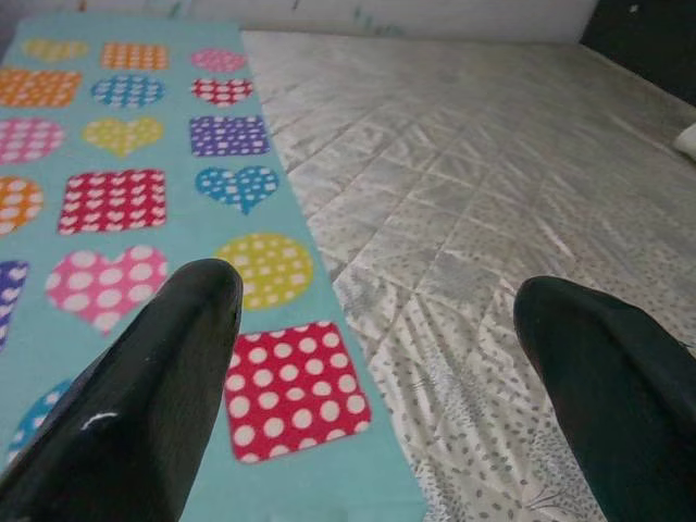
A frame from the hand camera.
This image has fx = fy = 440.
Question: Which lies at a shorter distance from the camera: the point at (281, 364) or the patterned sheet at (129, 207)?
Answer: the point at (281, 364)

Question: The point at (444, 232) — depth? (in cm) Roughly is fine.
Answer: 67 centimeters

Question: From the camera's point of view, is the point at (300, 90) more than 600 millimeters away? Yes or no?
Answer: yes

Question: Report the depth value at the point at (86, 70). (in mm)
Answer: 853 millimeters

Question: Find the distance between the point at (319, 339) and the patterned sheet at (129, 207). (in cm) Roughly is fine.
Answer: 33 centimeters

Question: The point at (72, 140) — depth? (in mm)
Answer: 690 millimeters

